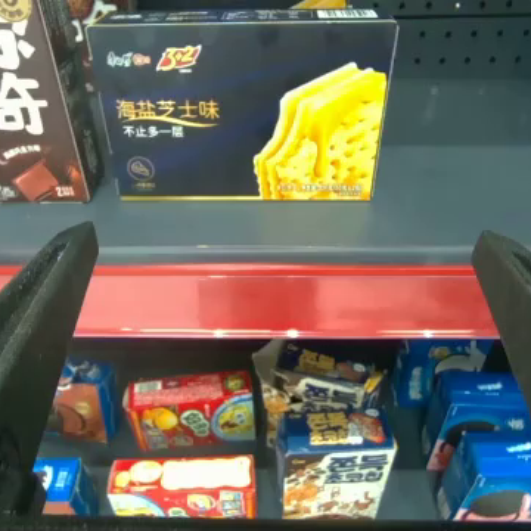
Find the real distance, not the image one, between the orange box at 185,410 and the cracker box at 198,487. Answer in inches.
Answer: about 3.6 in
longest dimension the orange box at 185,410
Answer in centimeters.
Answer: about 14.7 cm
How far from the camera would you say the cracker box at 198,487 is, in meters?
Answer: about 0.493 m
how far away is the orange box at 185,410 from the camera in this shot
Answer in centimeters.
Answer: about 55.9 cm
